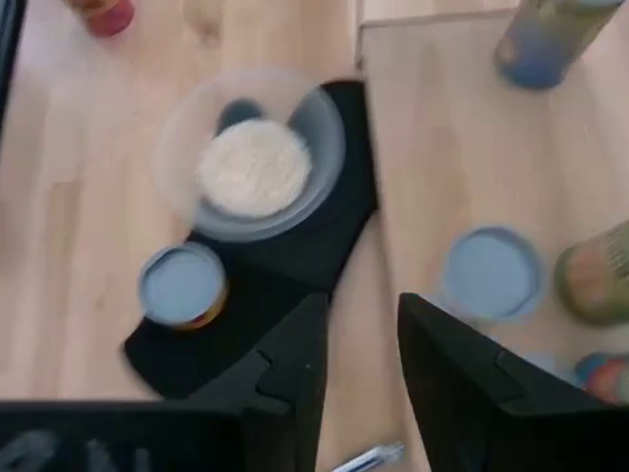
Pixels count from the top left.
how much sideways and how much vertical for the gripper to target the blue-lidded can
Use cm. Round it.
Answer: Right by 16 cm; up by 9 cm
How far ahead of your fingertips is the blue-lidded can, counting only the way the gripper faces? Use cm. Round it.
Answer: 25 cm
